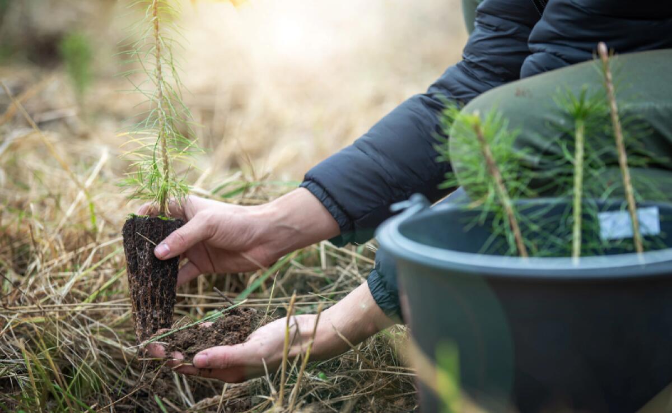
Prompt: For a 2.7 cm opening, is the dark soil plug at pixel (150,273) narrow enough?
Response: No.

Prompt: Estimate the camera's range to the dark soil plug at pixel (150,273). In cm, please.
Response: 74.6 cm.

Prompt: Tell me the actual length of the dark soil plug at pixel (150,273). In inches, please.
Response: 4.1 in.

